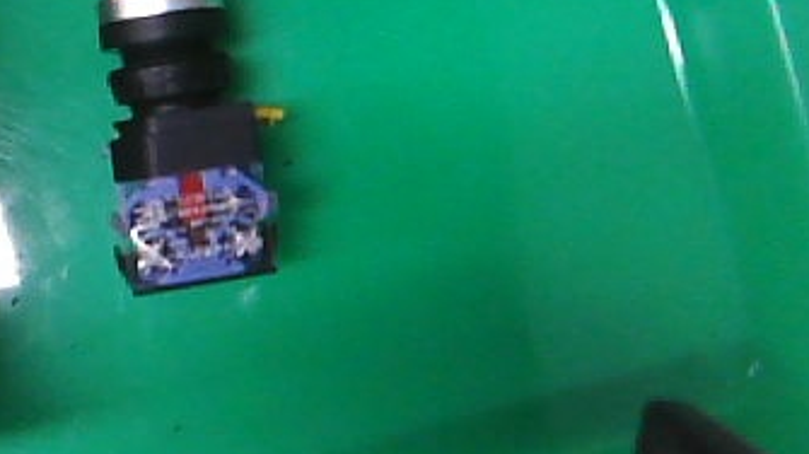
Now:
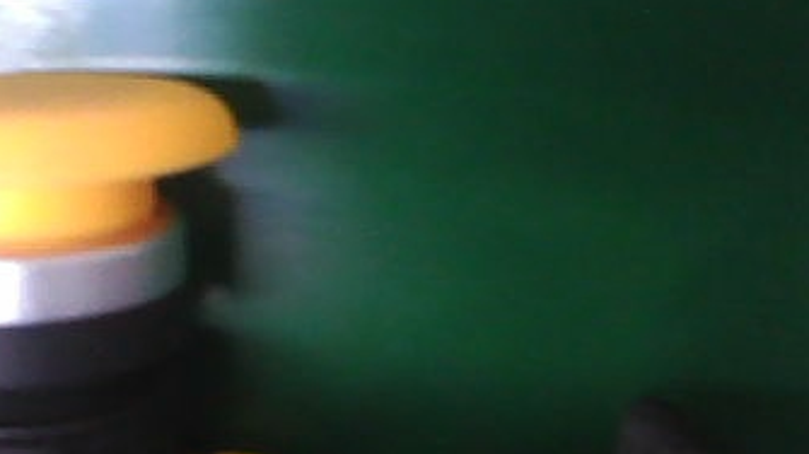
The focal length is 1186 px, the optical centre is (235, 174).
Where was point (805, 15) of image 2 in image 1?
out of view
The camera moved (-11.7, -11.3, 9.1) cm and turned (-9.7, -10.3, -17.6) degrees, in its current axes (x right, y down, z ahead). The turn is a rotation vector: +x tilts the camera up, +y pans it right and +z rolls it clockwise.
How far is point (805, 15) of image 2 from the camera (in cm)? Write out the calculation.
Match in image 1: out of view, so can't triangulate
Depth ≈ 12.3 cm
